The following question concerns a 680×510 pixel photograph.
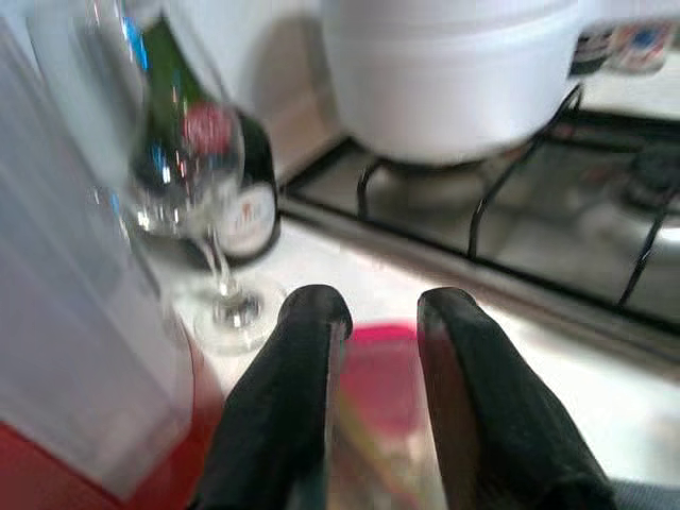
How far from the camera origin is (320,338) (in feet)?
0.24

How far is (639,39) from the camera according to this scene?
498 millimetres

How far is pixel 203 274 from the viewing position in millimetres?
348

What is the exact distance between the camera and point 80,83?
0.755 ft

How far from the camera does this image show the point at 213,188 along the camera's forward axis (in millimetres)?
254

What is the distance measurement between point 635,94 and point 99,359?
1.824 feet

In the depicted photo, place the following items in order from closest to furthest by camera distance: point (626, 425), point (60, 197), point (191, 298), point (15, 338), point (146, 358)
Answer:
point (15, 338) → point (60, 197) → point (146, 358) → point (626, 425) → point (191, 298)

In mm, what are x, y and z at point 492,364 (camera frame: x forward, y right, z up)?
(67, 23, -17)

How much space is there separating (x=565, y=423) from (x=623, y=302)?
0.24m

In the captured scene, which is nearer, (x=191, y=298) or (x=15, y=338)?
(x=15, y=338)

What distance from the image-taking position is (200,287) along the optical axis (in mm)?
336

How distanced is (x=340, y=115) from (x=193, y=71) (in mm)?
132

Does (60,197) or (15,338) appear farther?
(60,197)

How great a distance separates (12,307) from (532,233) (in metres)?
0.31

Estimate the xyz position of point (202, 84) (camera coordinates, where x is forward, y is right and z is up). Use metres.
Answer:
(0.276, -0.092, 0.111)

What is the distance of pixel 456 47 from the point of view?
0.26 m

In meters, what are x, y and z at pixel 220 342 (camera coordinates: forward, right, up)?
(0.293, -0.084, -0.058)

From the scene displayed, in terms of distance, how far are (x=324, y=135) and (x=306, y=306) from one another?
16.33 inches

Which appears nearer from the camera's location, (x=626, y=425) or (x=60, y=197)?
(x=60, y=197)

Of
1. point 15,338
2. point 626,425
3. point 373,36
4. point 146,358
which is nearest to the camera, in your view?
point 15,338

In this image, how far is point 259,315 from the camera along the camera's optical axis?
305 mm

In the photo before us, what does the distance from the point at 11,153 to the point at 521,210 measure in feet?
1.05

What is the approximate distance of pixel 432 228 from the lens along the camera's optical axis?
33.8cm
